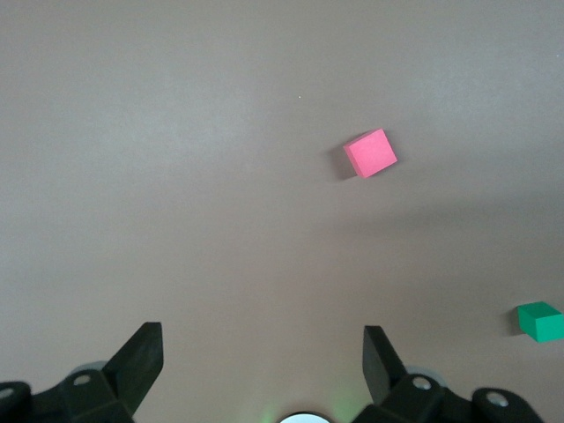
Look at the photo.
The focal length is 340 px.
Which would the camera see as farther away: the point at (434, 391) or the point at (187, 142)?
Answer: the point at (187, 142)
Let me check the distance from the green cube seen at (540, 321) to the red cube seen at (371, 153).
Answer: roughly 438 mm
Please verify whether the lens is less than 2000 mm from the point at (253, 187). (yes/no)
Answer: yes
